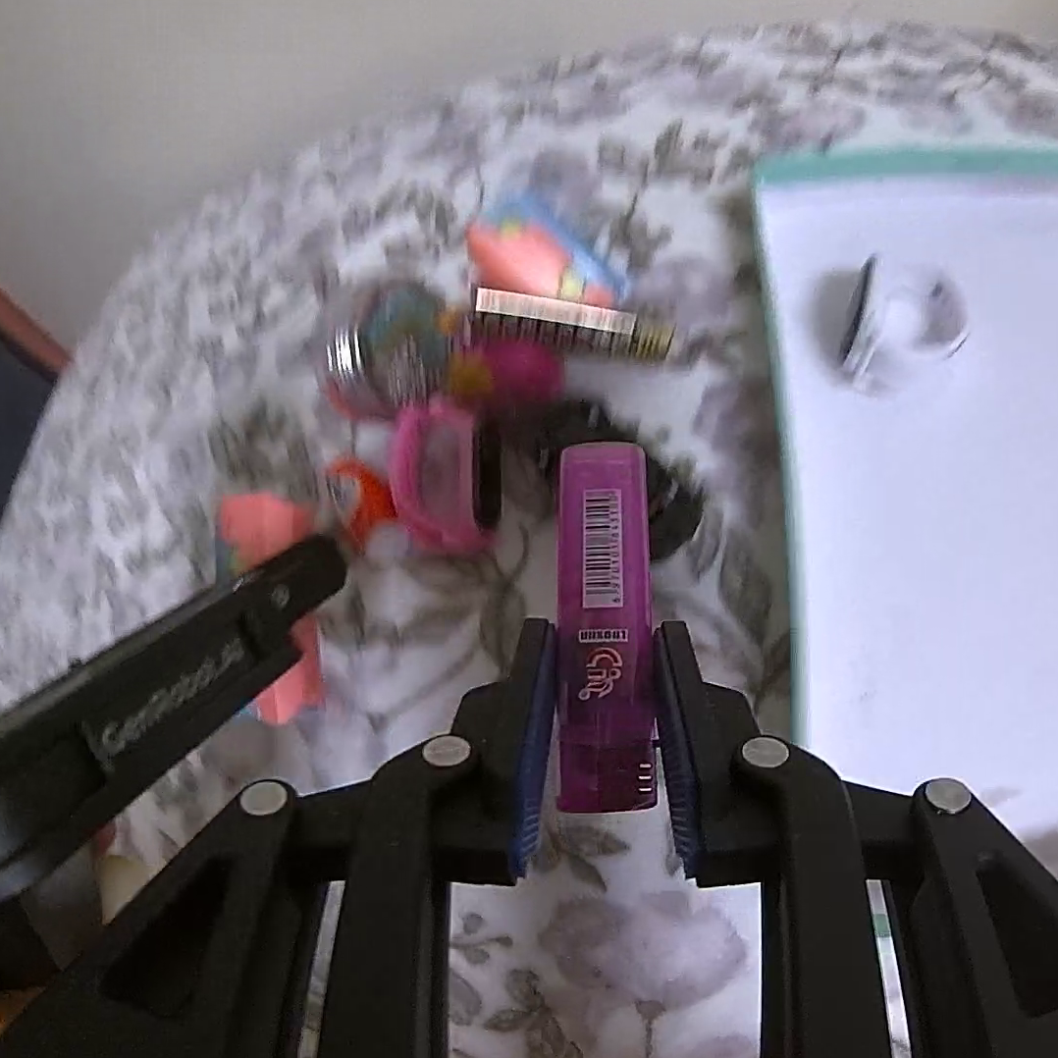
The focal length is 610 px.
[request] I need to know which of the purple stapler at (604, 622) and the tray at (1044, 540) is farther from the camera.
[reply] tray
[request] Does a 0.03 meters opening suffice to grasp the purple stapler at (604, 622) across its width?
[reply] yes
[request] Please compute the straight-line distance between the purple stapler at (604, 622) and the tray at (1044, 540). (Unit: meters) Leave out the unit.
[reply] 0.16
